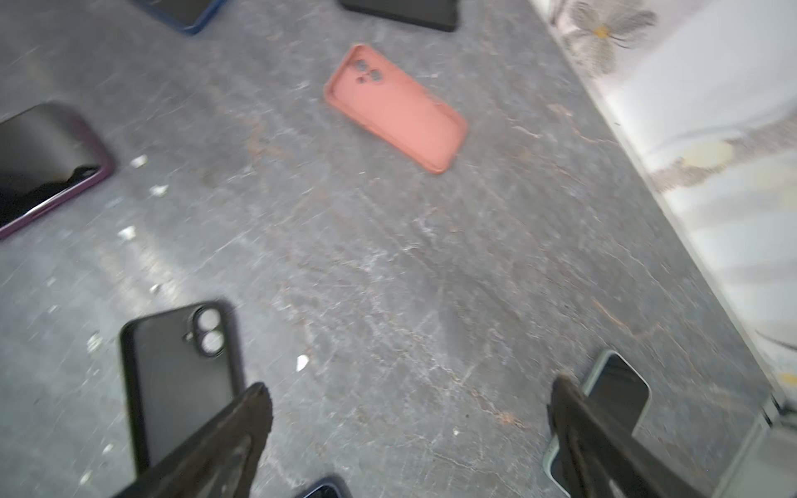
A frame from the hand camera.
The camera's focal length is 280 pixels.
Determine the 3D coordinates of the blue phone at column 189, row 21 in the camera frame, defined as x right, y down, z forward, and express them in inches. (-8.3, -7.7, 10.6)
